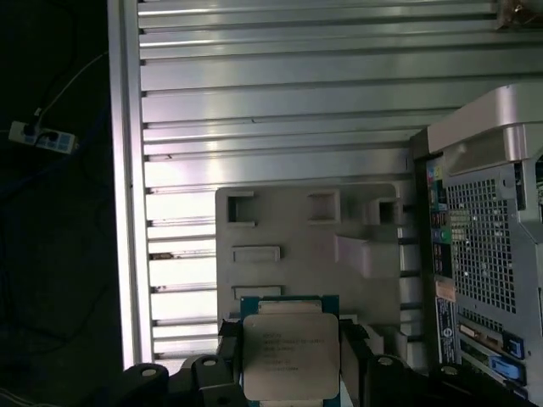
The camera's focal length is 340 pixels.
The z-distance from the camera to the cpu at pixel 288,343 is 14.9 cm.
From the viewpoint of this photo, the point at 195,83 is 41.1 cm away.
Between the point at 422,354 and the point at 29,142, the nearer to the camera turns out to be the point at 422,354.
